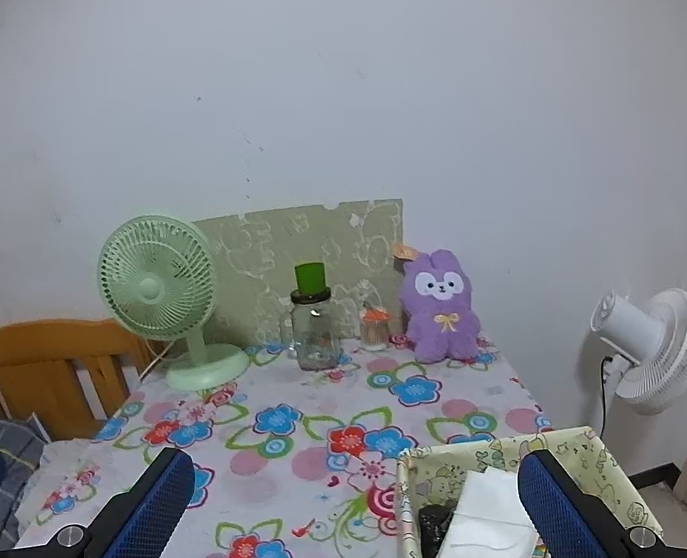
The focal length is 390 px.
The camera depth at the white floor fan at column 653, row 351 is 614 mm.
The camera sees the small jar at column 376, row 331 at a depth of 744 mm.
The z-distance from the camera to the point at column 633, row 422 is 896 mm.
Between the point at column 396, row 282 and the green desk fan at column 167, row 299, the nearer to the camera turns out to be the green desk fan at column 167, row 299.
The folded white cloth at column 490, row 524 sits 231 mm from the camera.
From the lens, the table at column 294, row 452 is about 470 mm away.
The difference in camera distance, the point at column 465, row 345 minus the point at column 144, row 429, is 127 mm.
